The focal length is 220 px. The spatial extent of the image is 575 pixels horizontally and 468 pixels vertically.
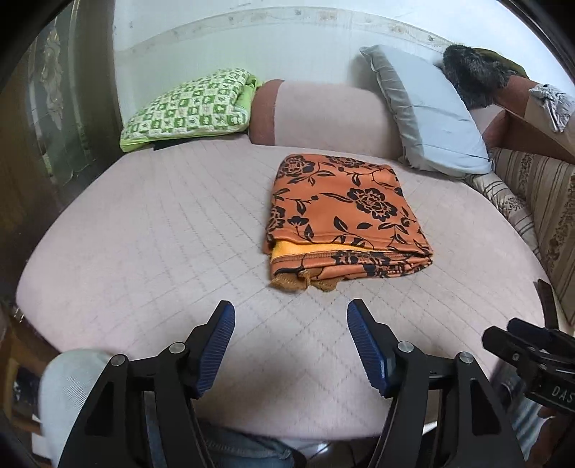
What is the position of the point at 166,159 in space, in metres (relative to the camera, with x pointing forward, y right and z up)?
(0.583, -0.382, 0.257)

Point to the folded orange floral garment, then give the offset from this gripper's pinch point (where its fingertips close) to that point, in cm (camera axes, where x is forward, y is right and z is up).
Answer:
[345,220], offset (17.2, 8.1, 6.5)

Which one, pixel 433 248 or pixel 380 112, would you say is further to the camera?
pixel 380 112

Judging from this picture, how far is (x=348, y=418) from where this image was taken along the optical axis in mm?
159

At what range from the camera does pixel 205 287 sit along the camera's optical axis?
26.2cm

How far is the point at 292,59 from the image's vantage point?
0.722m

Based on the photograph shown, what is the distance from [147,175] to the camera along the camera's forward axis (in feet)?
1.691

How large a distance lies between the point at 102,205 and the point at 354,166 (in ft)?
1.984

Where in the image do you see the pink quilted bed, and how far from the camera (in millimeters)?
[144,234], 336 millimeters

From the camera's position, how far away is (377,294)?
0.854 ft

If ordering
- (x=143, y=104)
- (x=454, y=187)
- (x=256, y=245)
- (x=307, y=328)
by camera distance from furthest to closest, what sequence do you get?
(x=143, y=104) → (x=454, y=187) → (x=256, y=245) → (x=307, y=328)

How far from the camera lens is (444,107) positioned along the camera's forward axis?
1.578ft

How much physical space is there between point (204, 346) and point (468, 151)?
2.627 feet

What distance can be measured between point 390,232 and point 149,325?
0.340 metres

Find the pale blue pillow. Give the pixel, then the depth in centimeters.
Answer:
[431, 119], 48.0 centimeters

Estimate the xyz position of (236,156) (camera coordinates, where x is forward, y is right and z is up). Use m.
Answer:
(0.591, -0.148, 0.244)

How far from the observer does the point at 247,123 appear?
0.655m

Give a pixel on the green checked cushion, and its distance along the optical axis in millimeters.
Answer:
[187, 108], 601 millimeters

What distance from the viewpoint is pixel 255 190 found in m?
0.446

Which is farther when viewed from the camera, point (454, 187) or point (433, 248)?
point (454, 187)

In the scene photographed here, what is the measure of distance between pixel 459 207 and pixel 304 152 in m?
0.475
